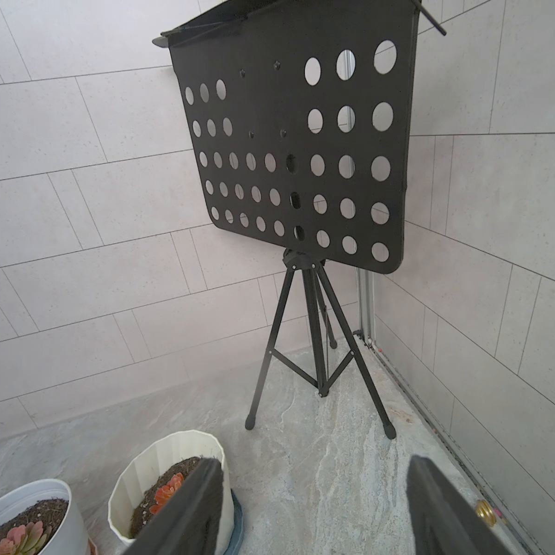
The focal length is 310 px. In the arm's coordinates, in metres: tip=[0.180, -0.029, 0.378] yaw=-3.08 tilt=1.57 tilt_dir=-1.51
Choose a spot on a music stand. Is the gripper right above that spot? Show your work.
Music stand: pixel (281, 68)
Spot straight below the gripper: below the image
Gap right in the image ≈ -0.021 m
Gap up in the image ≈ 0.362 m
Image right, in the arm's axes = (cos(yaw), sin(yaw)) = (cos(-3.08), sin(-3.08)) = (-0.998, -0.062)
Image up, in the arm's axes = (-sin(yaw), cos(yaw)) = (0.062, -0.998)
Move = gap right × image right + gap up × image up = -0.021 × (-0.998, -0.062) + 0.362 × (0.062, -0.998) = (0.043, -0.360) m
Target = tip + move = (0.180, -0.029) + (0.043, -0.360) = (0.223, -0.389) m
Length of the move = √(0.043² + (-0.360)²) = 0.363 m
Lined up (within 0.02 m)? 0.363 ≥ 0.02, so no
